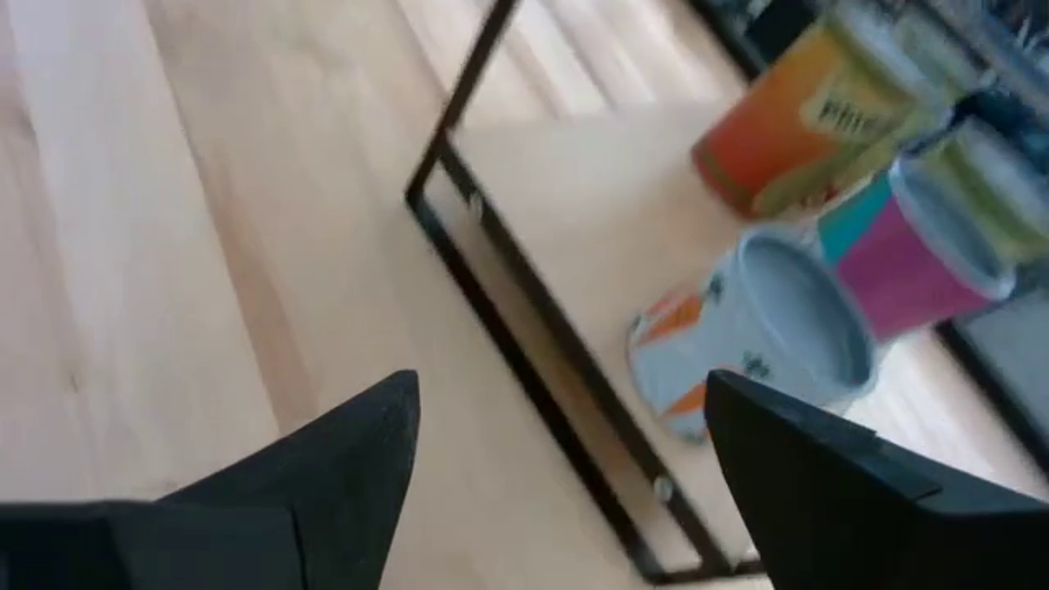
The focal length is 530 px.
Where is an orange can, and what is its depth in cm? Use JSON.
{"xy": [843, 89], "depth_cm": 24.7}
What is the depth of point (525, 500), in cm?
20.4
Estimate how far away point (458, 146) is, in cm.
22.2
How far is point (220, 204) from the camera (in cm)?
20.5
